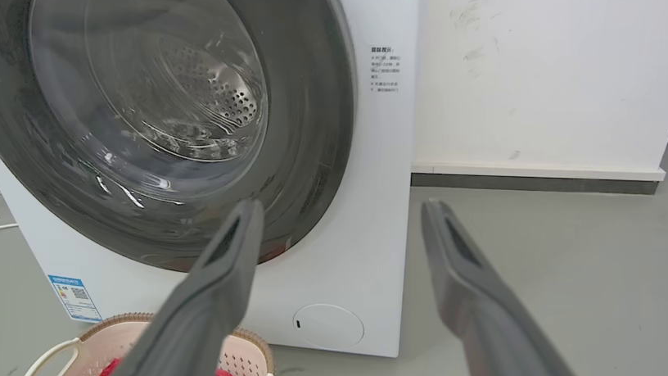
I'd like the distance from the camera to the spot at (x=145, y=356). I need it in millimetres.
67 mm
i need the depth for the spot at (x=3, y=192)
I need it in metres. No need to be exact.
0.60 m
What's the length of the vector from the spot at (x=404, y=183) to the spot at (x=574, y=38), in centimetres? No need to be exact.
71 cm
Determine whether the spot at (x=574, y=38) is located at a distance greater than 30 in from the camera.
Yep
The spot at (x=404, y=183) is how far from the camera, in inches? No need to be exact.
19 in
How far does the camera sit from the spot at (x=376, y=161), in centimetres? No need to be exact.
47 cm
